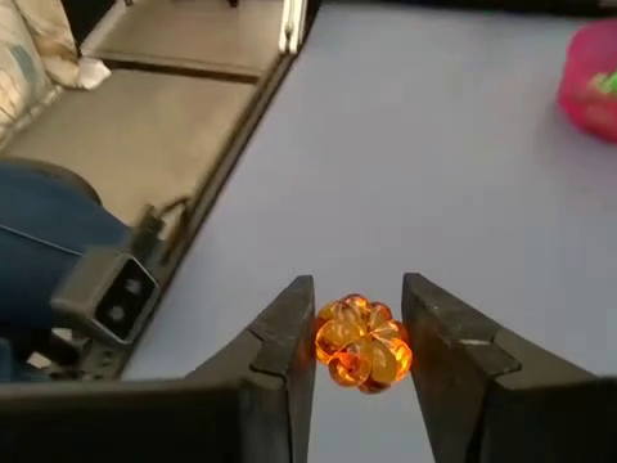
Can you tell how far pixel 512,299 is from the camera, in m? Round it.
0.26 metres.
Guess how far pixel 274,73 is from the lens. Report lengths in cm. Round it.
43 centimetres.
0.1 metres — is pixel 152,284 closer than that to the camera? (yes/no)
No.
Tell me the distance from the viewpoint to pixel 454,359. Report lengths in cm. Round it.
7 centimetres.
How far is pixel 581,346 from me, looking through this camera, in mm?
241 millimetres.
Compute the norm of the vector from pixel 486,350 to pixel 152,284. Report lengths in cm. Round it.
24 centimetres.
